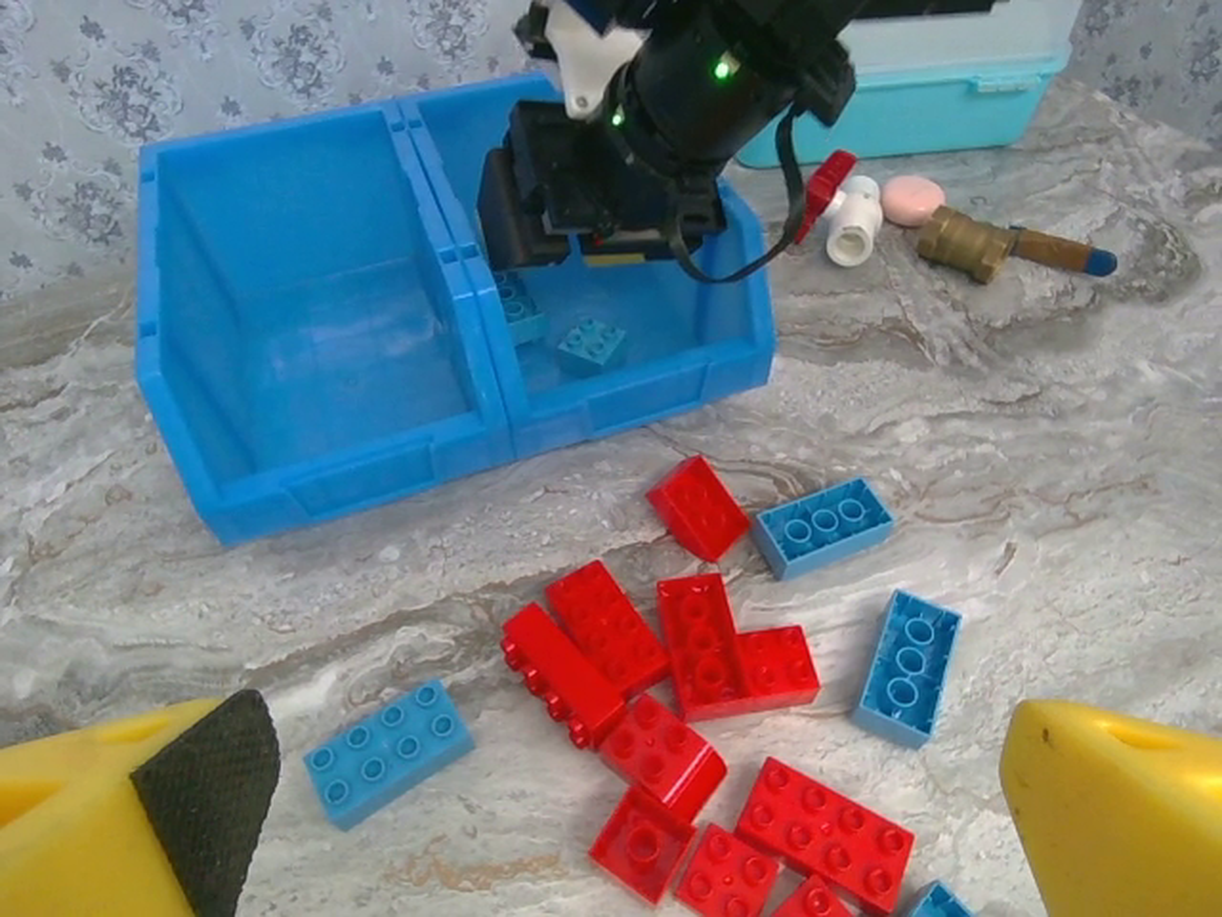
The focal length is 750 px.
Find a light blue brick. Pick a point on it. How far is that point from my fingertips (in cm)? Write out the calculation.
Where the fingertips would meet: at (630, 741), depth ≈ 9.3 cm
Light blue brick: at (808, 533), depth ≈ 37.6 cm
Forward = object depth − fingertip depth = 37.6 − 9.3 = 28.3 cm
Right of the fingertips ≈ 9.3 cm
Down from the fingertips ≈ 0.2 cm
Total distance = √(forward² + right² + down²) = √(28.3² + 9.3² + 0.2²) = 29.8 cm
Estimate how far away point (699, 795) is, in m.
0.310
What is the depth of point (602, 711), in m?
0.313
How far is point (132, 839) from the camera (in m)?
0.070
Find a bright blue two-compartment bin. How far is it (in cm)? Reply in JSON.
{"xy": [333, 371], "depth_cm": 47.3}
